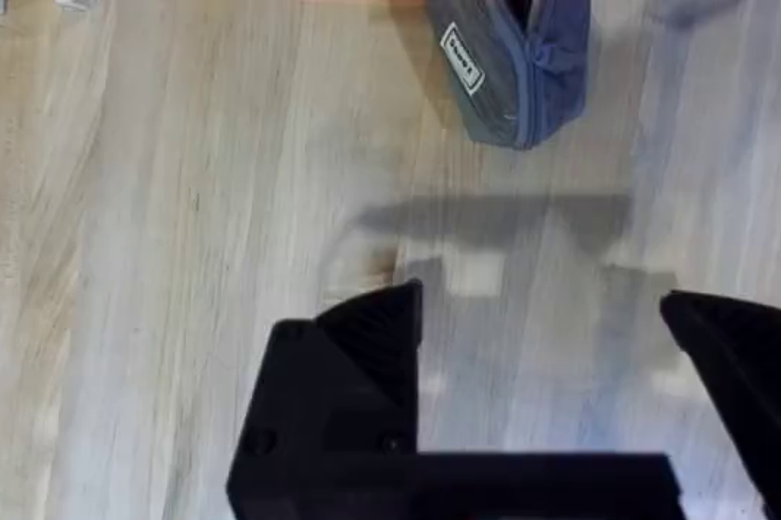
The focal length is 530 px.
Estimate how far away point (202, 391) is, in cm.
37.7
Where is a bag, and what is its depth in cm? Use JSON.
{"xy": [513, 41], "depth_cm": 26.2}
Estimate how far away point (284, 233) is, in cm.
36.7
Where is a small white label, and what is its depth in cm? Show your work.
Pixel: (472, 75)
Opposite edges: (446, 33), (478, 88)
Size in the image = sqrt((478 - 446)^2 + (88 - 33)^2) = 64 px
Physical size: about 3.8 cm
Depth = focal length * physical size / size in the image = 530 * 3.8 / 64 = 31.5 cm
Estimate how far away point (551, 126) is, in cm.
30.3
